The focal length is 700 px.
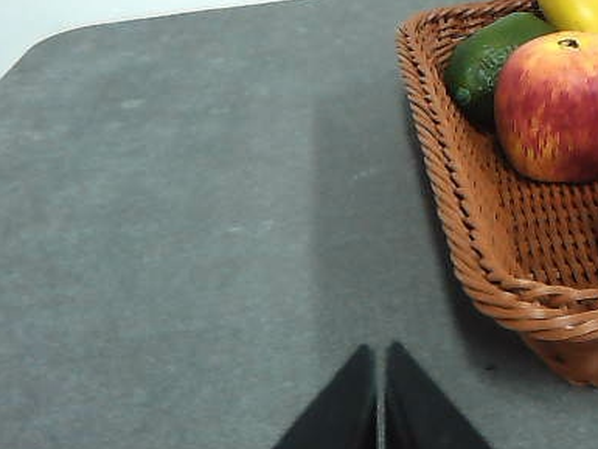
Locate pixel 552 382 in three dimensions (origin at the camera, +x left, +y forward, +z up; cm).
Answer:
(-9.5, 25.8, -6.0)

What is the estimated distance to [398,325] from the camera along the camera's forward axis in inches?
11.70

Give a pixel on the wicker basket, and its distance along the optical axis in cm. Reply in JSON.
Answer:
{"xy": [556, 319], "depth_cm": 20.4}

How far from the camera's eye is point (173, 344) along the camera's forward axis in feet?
1.028

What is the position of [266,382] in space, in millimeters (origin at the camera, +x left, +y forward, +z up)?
(12, 285, -62)

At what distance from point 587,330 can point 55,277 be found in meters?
0.265

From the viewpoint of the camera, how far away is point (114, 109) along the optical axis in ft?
1.761

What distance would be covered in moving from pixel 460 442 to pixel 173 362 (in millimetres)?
230

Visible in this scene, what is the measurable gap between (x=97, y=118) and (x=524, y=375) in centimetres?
37.4

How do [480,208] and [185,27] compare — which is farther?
[185,27]

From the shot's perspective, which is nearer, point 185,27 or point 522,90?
point 522,90

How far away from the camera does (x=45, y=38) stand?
0.724 meters

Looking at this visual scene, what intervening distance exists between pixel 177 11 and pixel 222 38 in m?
0.101

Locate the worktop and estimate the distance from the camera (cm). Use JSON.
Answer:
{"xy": [152, 257], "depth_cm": 37.0}

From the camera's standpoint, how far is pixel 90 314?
0.341 m

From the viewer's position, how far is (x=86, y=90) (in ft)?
1.890

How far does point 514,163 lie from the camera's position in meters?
0.345

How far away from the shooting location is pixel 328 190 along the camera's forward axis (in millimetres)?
396

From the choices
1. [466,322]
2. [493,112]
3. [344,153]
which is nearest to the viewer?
[466,322]

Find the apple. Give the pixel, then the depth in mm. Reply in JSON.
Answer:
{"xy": [566, 103], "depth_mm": 308}
